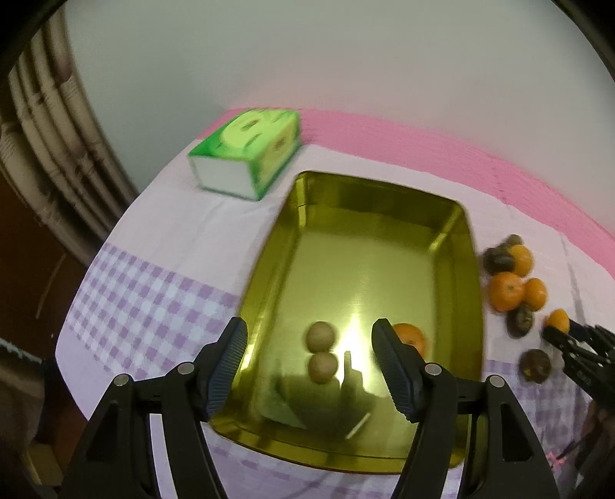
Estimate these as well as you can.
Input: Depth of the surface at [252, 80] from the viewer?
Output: 37.8 centimeters.
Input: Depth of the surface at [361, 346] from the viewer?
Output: 18.2 centimeters.
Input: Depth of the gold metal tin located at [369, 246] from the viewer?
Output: 23.2 centimeters.
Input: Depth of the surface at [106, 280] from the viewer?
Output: 22.0 centimeters.
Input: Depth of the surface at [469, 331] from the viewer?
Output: 15.5 centimeters.
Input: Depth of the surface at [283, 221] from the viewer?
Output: 20.9 centimeters.
